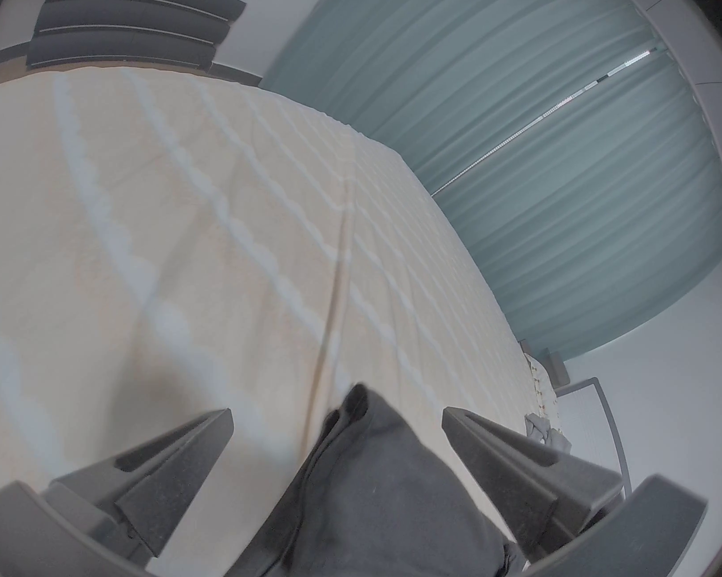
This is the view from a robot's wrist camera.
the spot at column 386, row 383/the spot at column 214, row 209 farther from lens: the spot at column 386, row 383
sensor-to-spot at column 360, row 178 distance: 41.5 cm
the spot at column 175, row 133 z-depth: 13.5 cm
